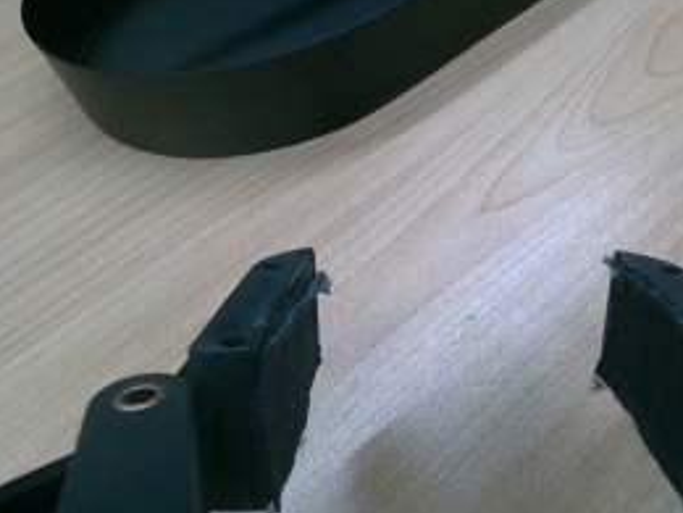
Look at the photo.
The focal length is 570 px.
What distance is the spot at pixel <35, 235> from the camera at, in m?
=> About 0.180 meters from the camera.
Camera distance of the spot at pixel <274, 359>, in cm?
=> Its depth is about 7.7 centimeters.
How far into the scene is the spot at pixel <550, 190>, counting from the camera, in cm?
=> Close to 14.9 centimeters.
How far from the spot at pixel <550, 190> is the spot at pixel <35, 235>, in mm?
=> Estimated: 150 millimeters.
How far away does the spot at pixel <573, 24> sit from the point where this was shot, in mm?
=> Its depth is about 191 millimeters.
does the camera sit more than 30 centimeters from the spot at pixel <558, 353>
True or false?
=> False.
